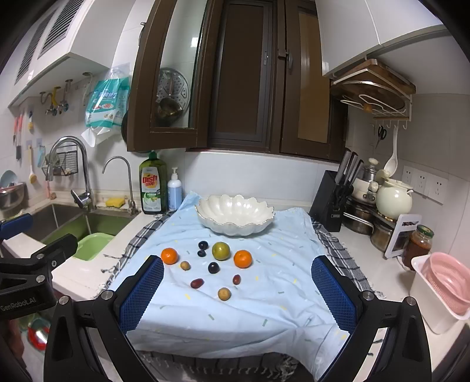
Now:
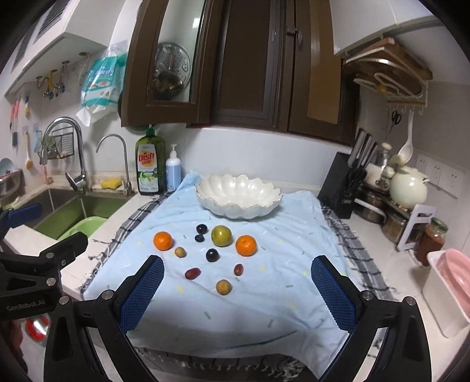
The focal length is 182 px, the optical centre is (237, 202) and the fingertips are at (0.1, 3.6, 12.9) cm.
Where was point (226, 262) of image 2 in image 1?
[226, 274]
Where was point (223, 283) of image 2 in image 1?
[224, 291]
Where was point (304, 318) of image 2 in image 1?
[293, 318]
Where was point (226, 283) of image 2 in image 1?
[226, 290]
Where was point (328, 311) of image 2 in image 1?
[322, 312]
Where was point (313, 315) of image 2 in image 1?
[301, 315]
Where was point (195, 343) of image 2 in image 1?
[200, 345]
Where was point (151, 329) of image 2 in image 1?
[161, 333]
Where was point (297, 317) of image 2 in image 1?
[288, 317]
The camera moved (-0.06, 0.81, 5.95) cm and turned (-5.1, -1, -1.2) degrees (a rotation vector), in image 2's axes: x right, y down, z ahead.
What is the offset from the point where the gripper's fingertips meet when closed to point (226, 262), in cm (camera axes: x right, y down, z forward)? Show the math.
In image 1: (226, 274)
Lens distortion: small
Without the rotation = (226, 274) rotated by (5.1, 1, 1.2) degrees = (228, 256)
Disparity in y = 256 - 262 = -6 px, too small to triangulate
Estimated depth ≈ 36.2 cm
Right of the camera ≈ -2.2 cm
Down from the camera ≈ 12.6 cm
Offset = (right, down, depth) - fingertips = (-2.2, 12.6, 36.2) - (0.1, 3.6, 12.9) = (-2.3, 9.0, 23.3) cm
Between the fingers? no
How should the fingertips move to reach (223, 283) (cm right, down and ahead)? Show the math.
In image 1: (224, 291)
Lens distortion: too large to triangulate
Estimated depth ≈ 28.6 cm
Right of the camera ≈ -2.4 cm
Down from the camera ≈ 13.9 cm
Offset = (right, down, depth) - fingertips = (-2.4, 13.9, 28.6) - (0.1, 3.6, 12.9) = (-2.5, 10.3, 15.7) cm
Between the fingers? no
